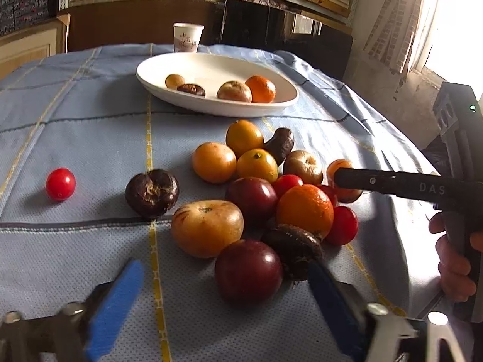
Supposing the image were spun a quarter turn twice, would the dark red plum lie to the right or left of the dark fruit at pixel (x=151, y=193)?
left
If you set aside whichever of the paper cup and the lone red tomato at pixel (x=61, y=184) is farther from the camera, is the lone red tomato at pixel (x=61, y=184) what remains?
yes
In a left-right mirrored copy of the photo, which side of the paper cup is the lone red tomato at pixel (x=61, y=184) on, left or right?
right
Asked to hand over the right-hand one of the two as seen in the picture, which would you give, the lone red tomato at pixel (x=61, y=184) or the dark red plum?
the dark red plum
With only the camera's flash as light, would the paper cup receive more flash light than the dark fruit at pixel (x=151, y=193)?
no
